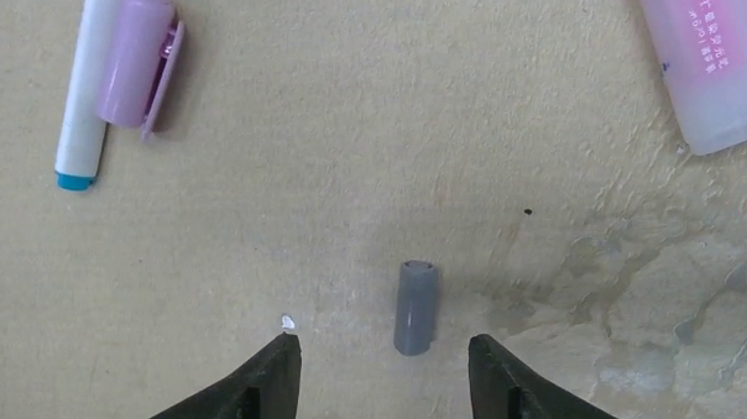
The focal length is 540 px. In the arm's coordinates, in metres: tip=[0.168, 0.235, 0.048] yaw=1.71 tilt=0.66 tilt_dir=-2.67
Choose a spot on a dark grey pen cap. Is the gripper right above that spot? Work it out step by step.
Dark grey pen cap: at (417, 279)
Spot straight below the gripper: (409, 311)
Error right in the image: about 0.004 m
Error up in the image: about 0.012 m
Image right, in the arm's axes = (cos(yaw), sin(yaw)) = (cos(1.71), sin(1.71)) = (-0.139, 0.990)
Image up, in the arm's axes = (-sin(yaw), cos(yaw)) = (-0.990, -0.139)
Move = error right * image right + error up * image up = 0.004 * (-0.139, 0.990) + 0.012 * (-0.990, -0.139) = (-0.012, 0.002) m
Goal = tip + move = (0.168, 0.235) + (-0.012, 0.002) = (0.156, 0.237) m
Length of the move = sqrt((-0.012)^2 + 0.002^2) = 0.012 m
Lined up (within 0.02 m)? 0.012 < 0.02, so yes
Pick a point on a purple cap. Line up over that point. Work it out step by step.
Purple cap: at (149, 32)
Spot straight below the gripper: (409, 311)
Error right in the image: about -0.075 m
Error up in the image: about 0.087 m
Image right, in the arm's axes = (cos(yaw), sin(yaw)) = (cos(1.71), sin(1.71)) = (-0.139, 0.990)
Image up, in the arm's axes = (-sin(yaw), cos(yaw)) = (-0.990, -0.139)
Move = error right * image right + error up * image up = -0.075 * (-0.139, 0.990) + 0.087 * (-0.990, -0.139) = (-0.076, -0.086) m
Goal = tip + move = (0.168, 0.235) + (-0.076, -0.086) = (0.092, 0.149) m
Length of the move = sqrt((-0.076)^2 + (-0.086)^2) = 0.115 m
Lined up already (within 0.02 m)? 0.115 >= 0.02, so no
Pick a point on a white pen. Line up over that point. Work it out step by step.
White pen: at (79, 152)
Spot straight below the gripper: (409, 311)
Error right in the image: about -0.115 m
Error up in the image: about 0.052 m
Image right, in the arm's axes = (cos(yaw), sin(yaw)) = (cos(1.71), sin(1.71)) = (-0.139, 0.990)
Image up, in the arm's axes = (-sin(yaw), cos(yaw)) = (-0.990, -0.139)
Move = error right * image right + error up * image up = -0.115 * (-0.139, 0.990) + 0.052 * (-0.990, -0.139) = (-0.035, -0.121) m
Goal = tip + move = (0.168, 0.235) + (-0.035, -0.121) = (0.133, 0.114) m
Length of the move = sqrt((-0.035)^2 + (-0.121)^2) = 0.126 m
Lined up already (within 0.02 m)? 0.126 >= 0.02, so no
